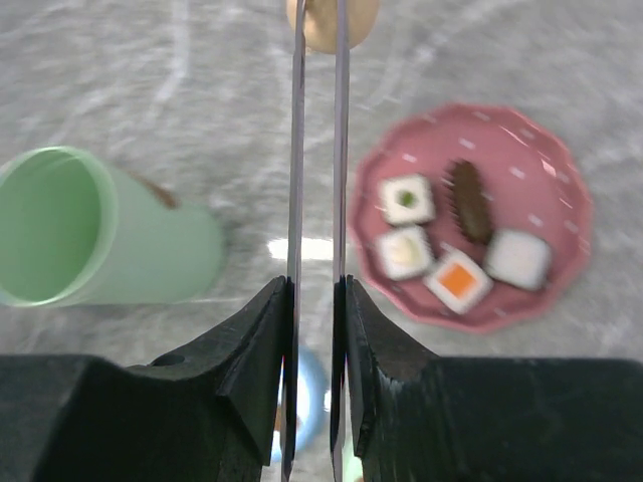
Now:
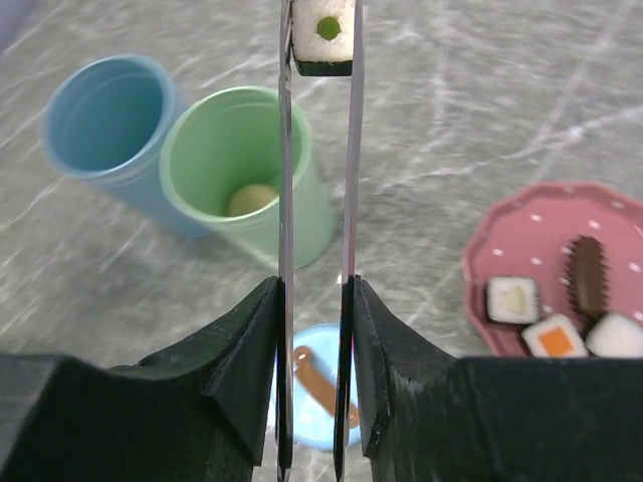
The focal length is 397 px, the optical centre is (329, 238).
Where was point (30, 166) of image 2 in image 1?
out of view
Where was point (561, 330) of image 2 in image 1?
[459, 266]
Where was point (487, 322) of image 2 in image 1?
[390, 283]
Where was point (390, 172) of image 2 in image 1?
[259, 163]
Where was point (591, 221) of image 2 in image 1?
[462, 142]
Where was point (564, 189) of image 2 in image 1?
[426, 119]
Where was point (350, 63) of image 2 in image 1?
moved
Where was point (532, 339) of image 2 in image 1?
[435, 285]
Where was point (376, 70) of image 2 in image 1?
[213, 64]
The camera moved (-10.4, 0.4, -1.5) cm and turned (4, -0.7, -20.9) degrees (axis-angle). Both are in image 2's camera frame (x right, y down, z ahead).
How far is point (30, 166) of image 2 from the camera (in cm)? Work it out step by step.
Same point in image 1: out of view, so can't triangulate
Depth by eye ≈ 48.6 cm
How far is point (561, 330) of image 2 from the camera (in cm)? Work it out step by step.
Same point in image 1: (459, 266)
Lens distortion: small
With the camera's turn undone = (459, 266) rotated by (-4, 0.7, 20.9) degrees = (442, 340)
Parallax in x = 442 − 561 = -119 px
Pixels from centre = 442 − 329 = 113 px
Depth = (focal length × move right − pixels from centre × move ahead) ÷ parallax = (397 × (-10.4) − 113 × (-1.5)) ÷ (-119) = (-4128.8 − (-169.5)) ÷ (-119) = -3959.3 ÷ (-119) = 33.3 cm
